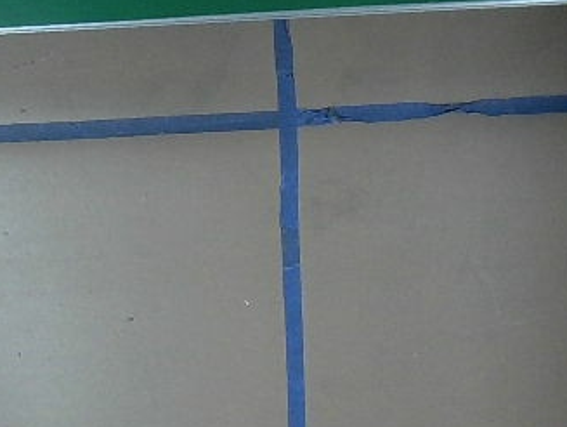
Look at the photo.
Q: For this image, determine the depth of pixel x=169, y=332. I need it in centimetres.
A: Roughly 46.0 centimeters
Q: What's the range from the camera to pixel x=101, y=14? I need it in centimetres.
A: Roughly 35.8 centimeters
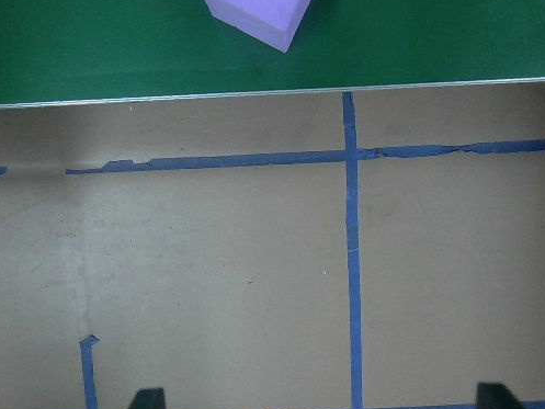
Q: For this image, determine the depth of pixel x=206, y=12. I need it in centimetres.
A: Roughly 35.7 centimeters
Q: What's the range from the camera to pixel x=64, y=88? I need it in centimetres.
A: Roughly 36.6 centimeters
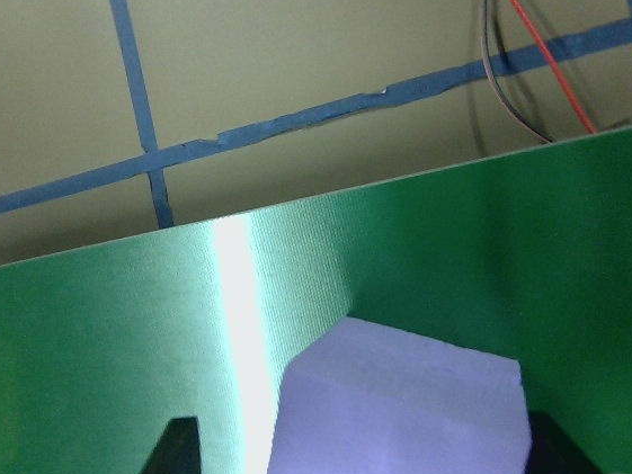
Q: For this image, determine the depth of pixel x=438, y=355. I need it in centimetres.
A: Roughly 16.1 centimeters
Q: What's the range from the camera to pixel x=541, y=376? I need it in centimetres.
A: Roughly 16.5 centimeters
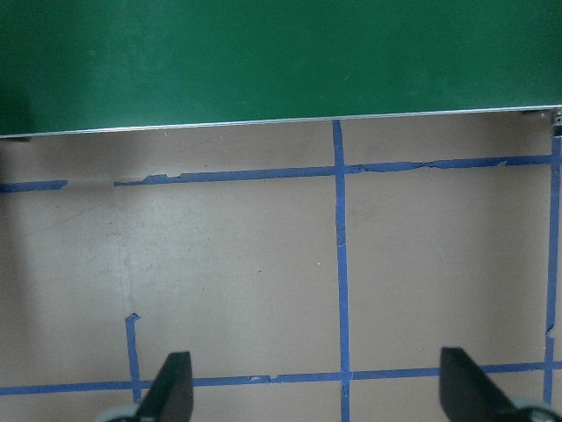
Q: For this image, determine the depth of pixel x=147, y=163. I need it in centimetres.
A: Roughly 44.9 centimeters
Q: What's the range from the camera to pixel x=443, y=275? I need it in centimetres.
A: Roughly 46.2 centimeters
